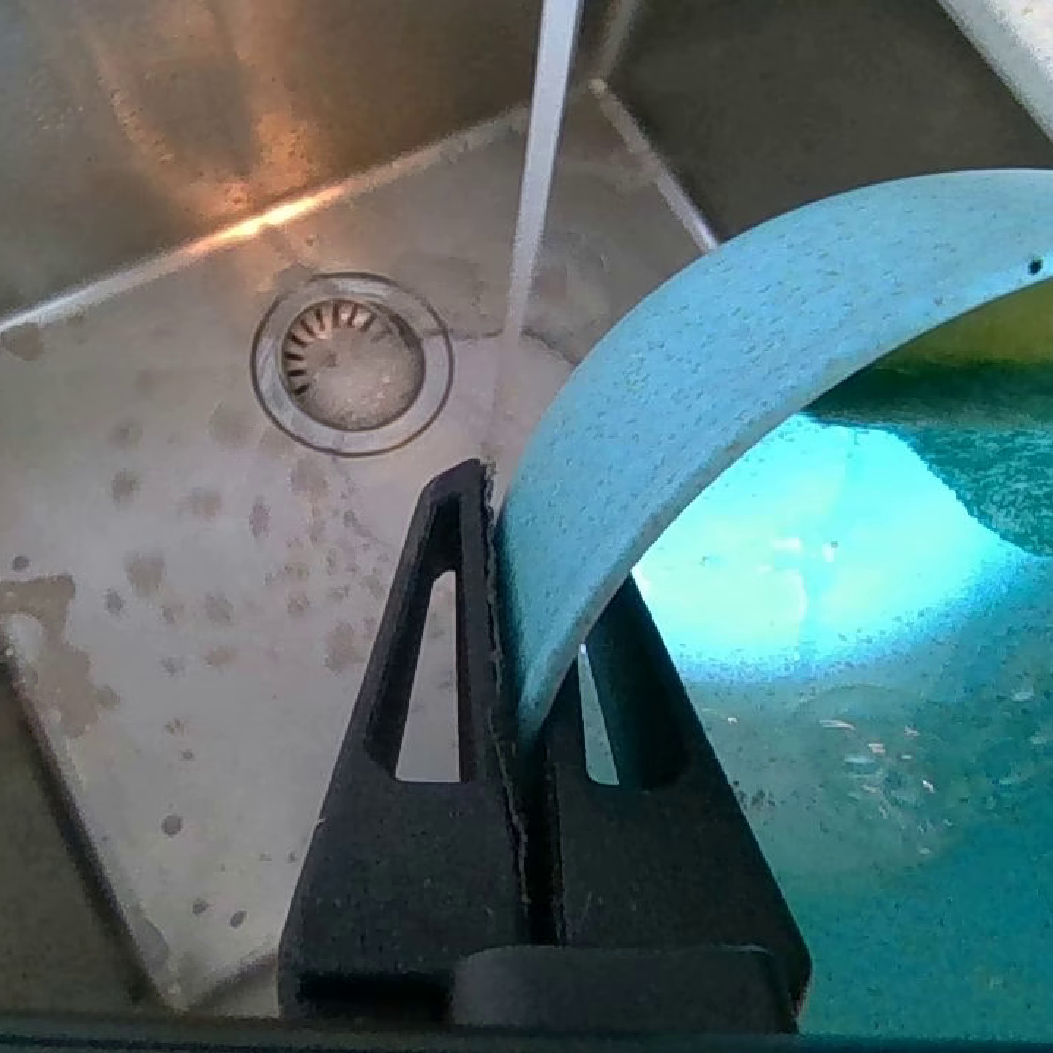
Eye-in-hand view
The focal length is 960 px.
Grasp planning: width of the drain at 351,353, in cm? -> 11 cm
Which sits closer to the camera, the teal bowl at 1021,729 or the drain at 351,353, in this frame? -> the teal bowl
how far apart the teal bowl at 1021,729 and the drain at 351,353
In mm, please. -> 452 mm
